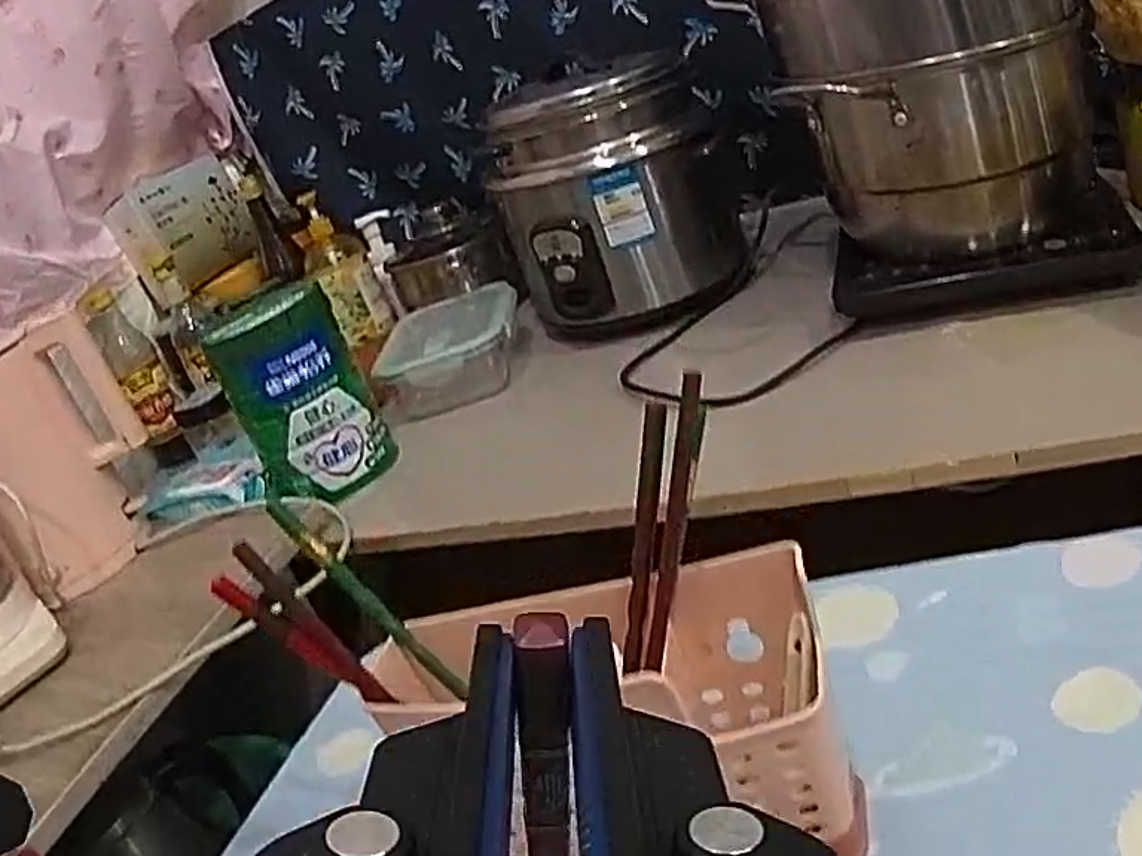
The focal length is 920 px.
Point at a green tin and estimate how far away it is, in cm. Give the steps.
Position in the image: (304, 404)
Endpoints: (242, 425), (356, 370)
Apparent size = √((356 - 242)² + (425 - 370)²) = 127 px
Actual size ≈ 11.6 cm
Distance from the camera = focal length × actual size / apparent size = 920 × 11.6 / 127 = 84.0 cm
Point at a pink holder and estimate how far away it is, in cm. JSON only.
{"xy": [782, 761], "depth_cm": 33.6}
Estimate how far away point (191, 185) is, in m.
1.23
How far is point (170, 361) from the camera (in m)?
1.12
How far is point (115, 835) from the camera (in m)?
0.67
